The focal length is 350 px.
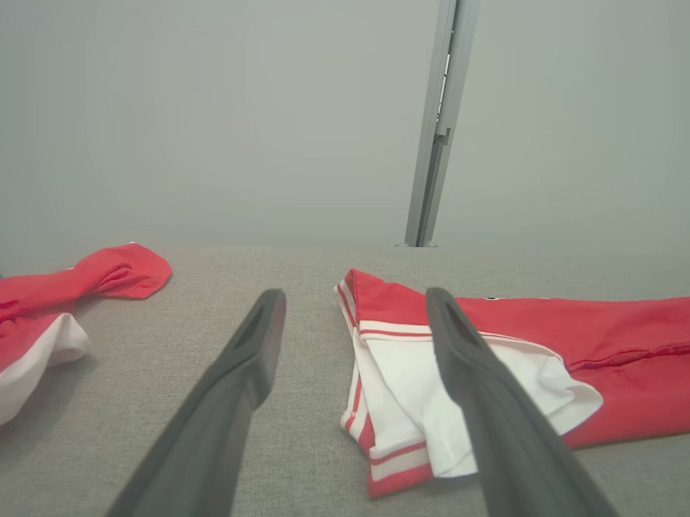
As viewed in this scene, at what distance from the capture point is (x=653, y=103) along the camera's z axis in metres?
0.731

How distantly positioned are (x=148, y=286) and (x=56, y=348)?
0.125m

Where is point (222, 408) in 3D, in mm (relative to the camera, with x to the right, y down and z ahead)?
(-23, 29, 67)

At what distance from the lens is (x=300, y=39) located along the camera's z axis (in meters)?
0.656

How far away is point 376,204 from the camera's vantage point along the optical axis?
80.1 cm

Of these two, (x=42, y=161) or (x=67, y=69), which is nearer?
(x=67, y=69)

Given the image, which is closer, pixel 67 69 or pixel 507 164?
pixel 67 69

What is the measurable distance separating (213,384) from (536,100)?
2.814 ft

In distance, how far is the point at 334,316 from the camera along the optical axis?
1.079 ft

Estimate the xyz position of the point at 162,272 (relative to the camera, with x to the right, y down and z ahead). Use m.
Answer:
(-0.198, 0.016, 0.392)

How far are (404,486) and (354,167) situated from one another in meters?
0.656

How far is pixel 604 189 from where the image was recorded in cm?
81.8

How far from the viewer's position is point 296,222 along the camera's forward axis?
808mm

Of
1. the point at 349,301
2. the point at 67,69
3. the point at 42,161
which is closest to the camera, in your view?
the point at 349,301

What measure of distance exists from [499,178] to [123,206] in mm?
823

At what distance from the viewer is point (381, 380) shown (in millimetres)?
244

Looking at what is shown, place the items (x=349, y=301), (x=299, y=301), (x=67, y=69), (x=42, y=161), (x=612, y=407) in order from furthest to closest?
(x=42, y=161) > (x=67, y=69) > (x=299, y=301) > (x=349, y=301) > (x=612, y=407)

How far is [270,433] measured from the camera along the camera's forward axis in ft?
0.721

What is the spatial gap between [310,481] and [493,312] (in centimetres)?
21.0

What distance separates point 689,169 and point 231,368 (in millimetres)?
1150

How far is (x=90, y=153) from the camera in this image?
0.717 metres

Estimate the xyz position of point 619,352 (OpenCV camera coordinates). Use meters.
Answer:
(0.228, 0.078, 0.275)

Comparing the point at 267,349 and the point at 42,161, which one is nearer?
the point at 267,349
